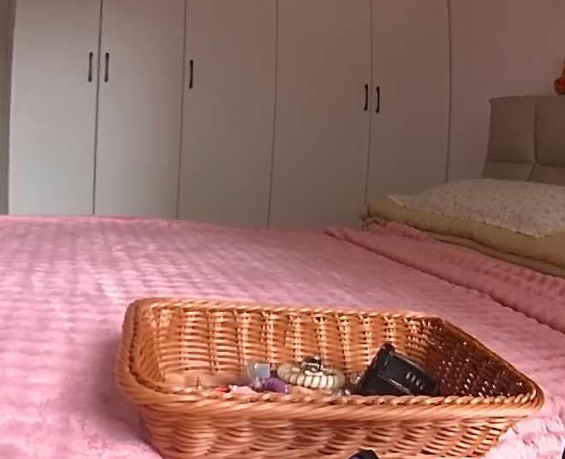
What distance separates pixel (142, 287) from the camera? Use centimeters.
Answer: Approximately 69.0 cm
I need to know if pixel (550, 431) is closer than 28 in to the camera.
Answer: Yes
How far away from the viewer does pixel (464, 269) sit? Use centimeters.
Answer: Approximately 117.3 cm
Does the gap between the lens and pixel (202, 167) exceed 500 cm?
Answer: No
